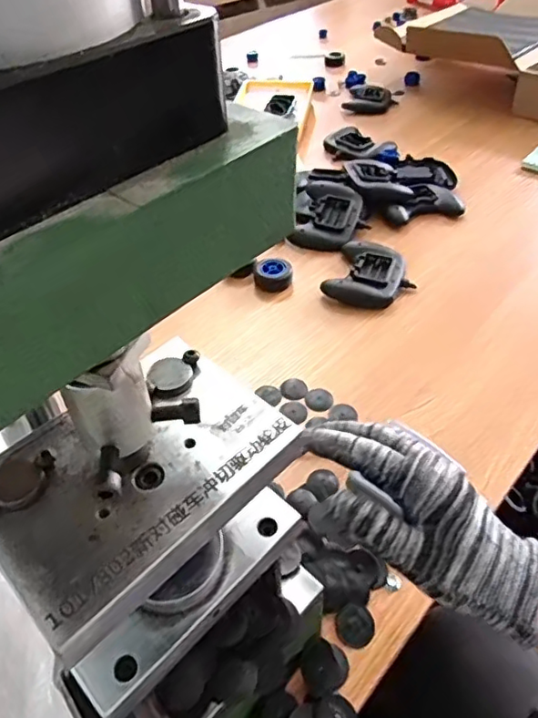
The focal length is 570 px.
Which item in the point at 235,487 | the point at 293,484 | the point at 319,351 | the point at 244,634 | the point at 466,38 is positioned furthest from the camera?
the point at 466,38

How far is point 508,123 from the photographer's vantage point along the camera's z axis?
1.28 meters

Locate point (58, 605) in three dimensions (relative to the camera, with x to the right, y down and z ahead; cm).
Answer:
(-8.2, 9.5, 23.2)

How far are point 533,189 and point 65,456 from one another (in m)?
0.98

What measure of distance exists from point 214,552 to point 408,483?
118mm

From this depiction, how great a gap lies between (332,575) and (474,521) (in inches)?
7.32

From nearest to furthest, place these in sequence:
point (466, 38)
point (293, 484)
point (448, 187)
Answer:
point (293, 484), point (448, 187), point (466, 38)

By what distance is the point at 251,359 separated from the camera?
702 mm

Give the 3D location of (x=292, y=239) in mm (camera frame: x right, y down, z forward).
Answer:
(36, -184, 860)

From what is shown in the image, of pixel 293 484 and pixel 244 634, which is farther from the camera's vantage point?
pixel 293 484

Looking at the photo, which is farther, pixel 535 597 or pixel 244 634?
pixel 244 634

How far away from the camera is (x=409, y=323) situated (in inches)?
29.53

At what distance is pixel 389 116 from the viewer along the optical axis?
1.28m

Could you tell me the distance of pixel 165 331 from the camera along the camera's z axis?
0.72 meters

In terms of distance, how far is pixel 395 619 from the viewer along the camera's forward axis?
1.532 feet

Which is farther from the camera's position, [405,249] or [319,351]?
[405,249]

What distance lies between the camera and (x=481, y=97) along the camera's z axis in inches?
51.33

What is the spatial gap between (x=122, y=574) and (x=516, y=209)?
3.095 feet

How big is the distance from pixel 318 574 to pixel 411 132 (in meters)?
1.09

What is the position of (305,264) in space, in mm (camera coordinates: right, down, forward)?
(53, -140, 832)

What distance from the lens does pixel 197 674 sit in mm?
364

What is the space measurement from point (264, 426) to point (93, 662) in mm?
141

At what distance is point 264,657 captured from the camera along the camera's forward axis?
0.38 metres
